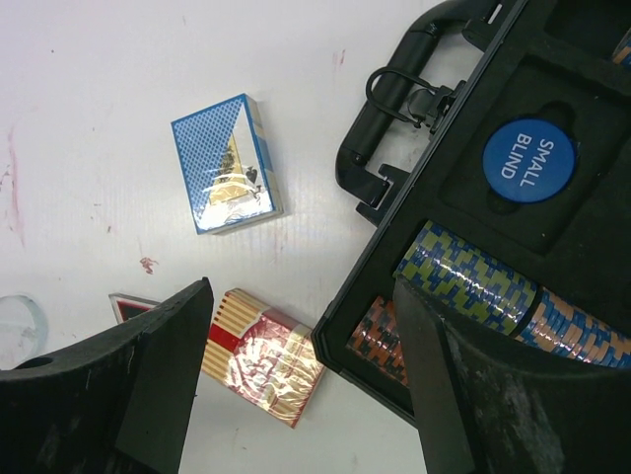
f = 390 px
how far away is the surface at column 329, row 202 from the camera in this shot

28.8 cm

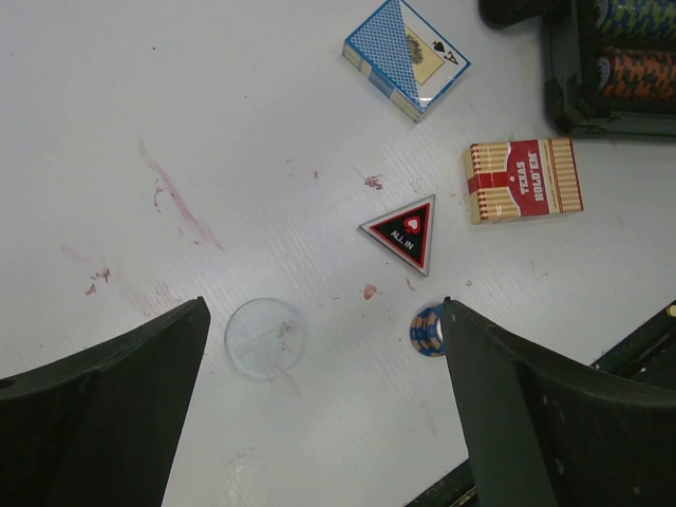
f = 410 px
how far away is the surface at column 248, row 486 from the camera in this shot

31.6 cm

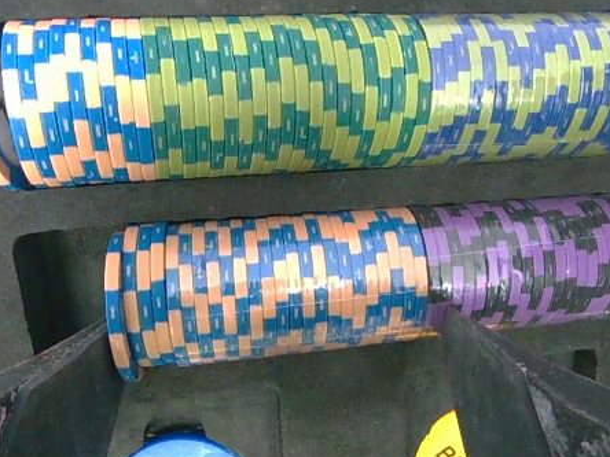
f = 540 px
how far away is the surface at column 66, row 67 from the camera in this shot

12.1 cm

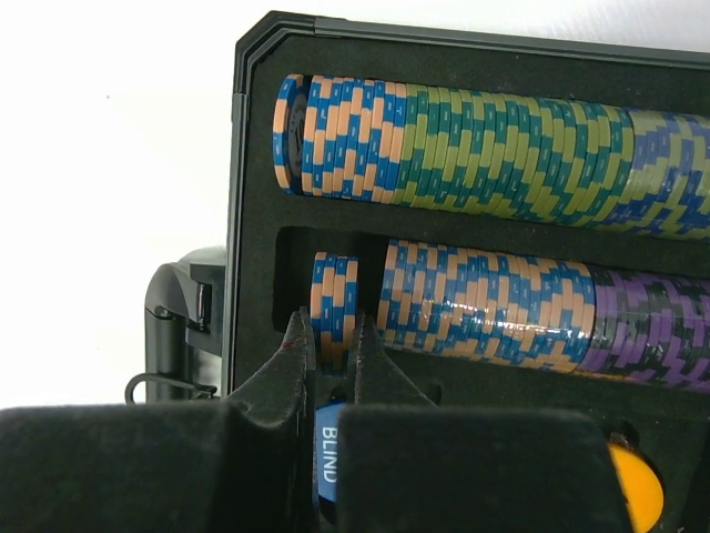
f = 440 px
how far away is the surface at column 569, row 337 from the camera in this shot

13.7 cm

